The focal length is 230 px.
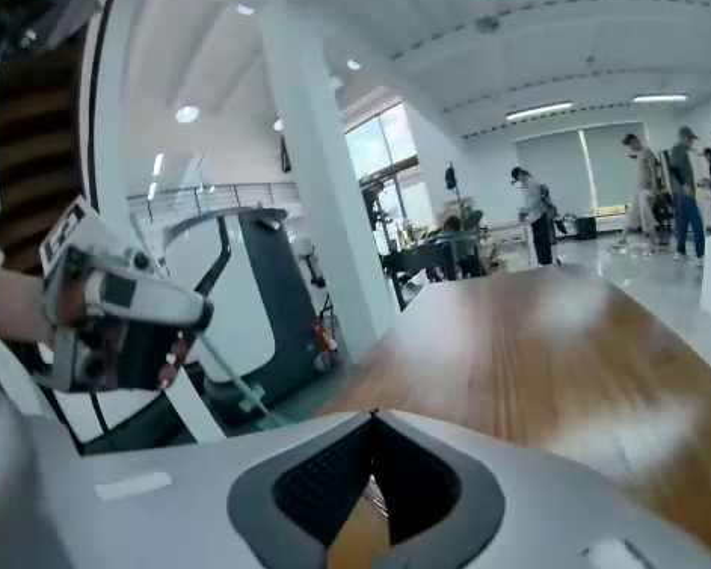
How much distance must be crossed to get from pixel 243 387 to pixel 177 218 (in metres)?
6.393

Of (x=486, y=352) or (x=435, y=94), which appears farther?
(x=435, y=94)

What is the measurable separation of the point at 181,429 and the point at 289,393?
754mm

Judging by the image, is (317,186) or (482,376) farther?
(317,186)

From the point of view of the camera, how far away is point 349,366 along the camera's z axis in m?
1.360

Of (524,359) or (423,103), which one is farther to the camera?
(423,103)

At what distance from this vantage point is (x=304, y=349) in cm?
128.3

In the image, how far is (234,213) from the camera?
1.101m

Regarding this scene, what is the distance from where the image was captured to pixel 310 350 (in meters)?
1.310

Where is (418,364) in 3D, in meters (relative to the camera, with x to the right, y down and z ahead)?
(0.117, 0.148, 0.396)

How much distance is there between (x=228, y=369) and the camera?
77.6 centimetres

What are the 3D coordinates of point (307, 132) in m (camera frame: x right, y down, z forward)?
(-0.241, -0.735, 0.993)

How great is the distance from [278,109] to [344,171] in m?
0.536

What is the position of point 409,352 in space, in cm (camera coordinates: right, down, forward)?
(11.1, 14.0, 44.8)

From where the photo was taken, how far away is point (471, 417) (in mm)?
237

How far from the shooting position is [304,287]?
1.350 m

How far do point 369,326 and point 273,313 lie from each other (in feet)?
1.689

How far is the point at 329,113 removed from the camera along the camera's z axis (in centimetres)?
102.6

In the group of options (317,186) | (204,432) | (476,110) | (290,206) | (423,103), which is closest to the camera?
(204,432)

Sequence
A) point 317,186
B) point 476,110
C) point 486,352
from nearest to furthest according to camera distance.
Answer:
point 486,352 → point 317,186 → point 476,110

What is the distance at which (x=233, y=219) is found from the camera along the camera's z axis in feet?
3.594

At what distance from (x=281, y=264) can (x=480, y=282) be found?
1011 millimetres

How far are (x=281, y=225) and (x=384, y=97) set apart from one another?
19.989 feet
